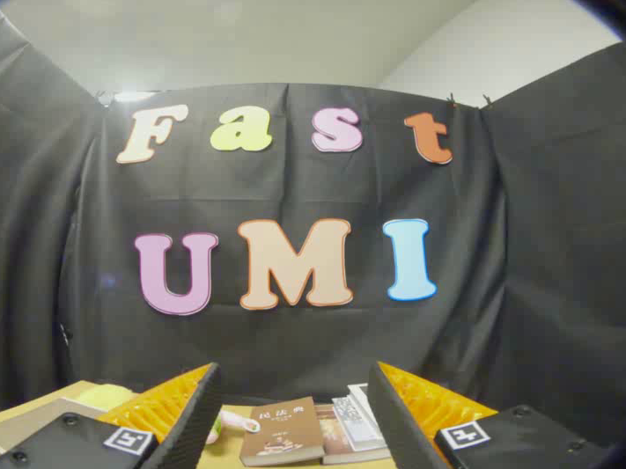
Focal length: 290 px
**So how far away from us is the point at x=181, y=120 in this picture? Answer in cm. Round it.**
Approximately 109 centimetres.

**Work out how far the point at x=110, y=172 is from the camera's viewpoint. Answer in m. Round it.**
Approximately 0.99 metres.

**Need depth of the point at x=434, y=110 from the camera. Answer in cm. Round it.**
Approximately 117 centimetres.

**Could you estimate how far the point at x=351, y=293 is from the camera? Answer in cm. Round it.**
Approximately 93 centimetres.

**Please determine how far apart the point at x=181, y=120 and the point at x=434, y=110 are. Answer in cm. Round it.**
Approximately 115 centimetres.

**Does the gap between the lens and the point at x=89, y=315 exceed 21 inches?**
Yes.

